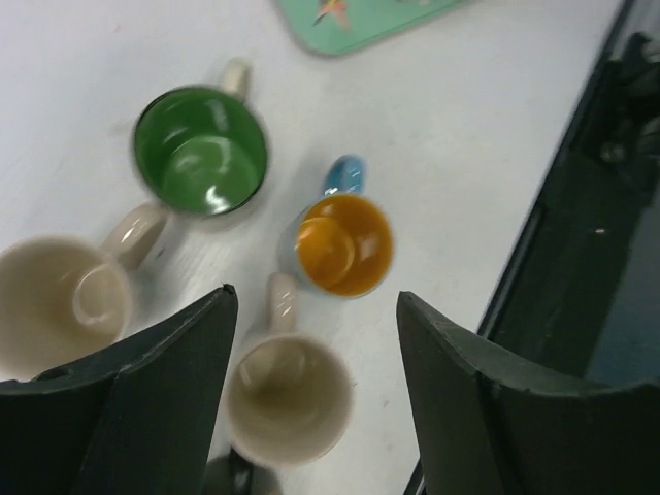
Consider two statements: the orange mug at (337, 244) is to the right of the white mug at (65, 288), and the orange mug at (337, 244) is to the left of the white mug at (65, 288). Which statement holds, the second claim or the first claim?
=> the first claim
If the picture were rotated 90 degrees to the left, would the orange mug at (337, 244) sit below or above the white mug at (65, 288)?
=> above
